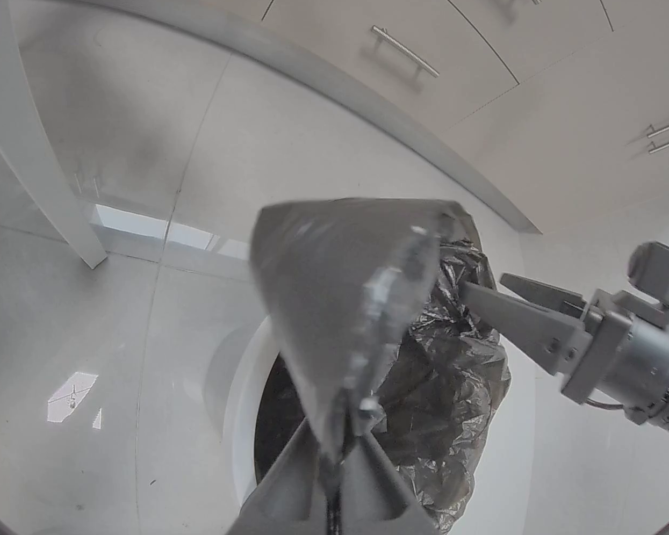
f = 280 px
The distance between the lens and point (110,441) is 23.0 cm.
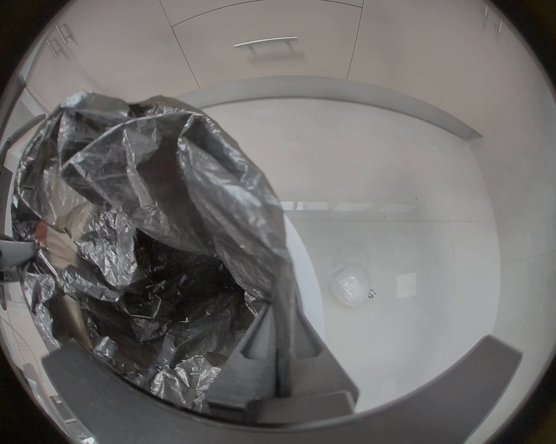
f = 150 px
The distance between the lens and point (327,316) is 27.4 cm.
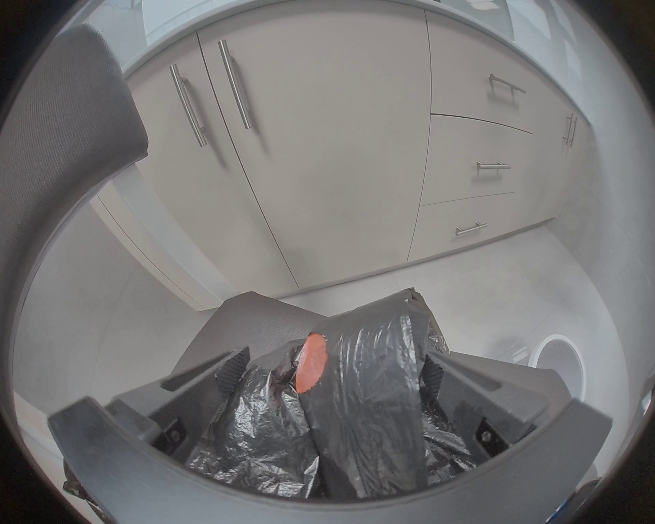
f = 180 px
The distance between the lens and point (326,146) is 28.6 cm.
